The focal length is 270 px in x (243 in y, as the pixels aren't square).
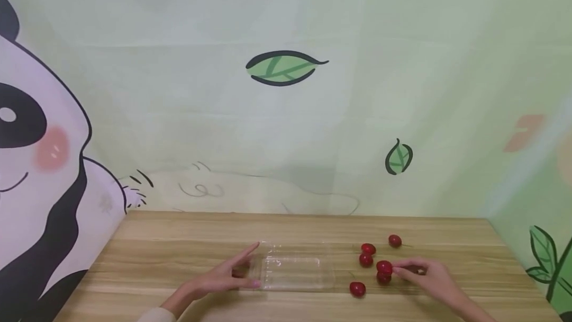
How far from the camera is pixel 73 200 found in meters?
0.567

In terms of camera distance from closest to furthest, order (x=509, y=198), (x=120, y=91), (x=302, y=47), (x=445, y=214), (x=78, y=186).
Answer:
(x=302, y=47), (x=120, y=91), (x=78, y=186), (x=509, y=198), (x=445, y=214)

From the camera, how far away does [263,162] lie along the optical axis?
2.079ft

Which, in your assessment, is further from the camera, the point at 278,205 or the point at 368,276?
the point at 278,205

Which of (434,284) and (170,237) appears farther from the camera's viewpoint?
(170,237)

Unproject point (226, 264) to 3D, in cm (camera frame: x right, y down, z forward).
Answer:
(-12.2, 23.4, 54.8)

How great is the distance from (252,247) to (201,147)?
0.276m

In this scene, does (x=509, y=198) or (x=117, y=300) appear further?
(x=509, y=198)

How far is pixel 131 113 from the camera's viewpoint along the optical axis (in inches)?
21.93

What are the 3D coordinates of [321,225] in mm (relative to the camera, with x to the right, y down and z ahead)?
(97, 197, 743)

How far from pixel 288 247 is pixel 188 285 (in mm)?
237

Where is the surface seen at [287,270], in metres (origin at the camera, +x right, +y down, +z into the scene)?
(0.002, 0.283, 0.624)

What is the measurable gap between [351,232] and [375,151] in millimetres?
262

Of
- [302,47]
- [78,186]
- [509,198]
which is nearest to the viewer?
[302,47]

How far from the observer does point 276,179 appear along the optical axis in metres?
0.676

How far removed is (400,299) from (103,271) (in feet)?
2.160

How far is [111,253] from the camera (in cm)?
65.3

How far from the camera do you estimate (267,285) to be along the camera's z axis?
1.950 feet

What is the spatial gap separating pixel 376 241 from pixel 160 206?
1.965 ft

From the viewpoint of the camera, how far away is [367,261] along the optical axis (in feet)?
2.058

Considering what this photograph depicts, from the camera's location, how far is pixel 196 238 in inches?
27.63

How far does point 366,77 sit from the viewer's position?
0.496 metres

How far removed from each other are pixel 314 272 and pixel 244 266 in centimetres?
16.0
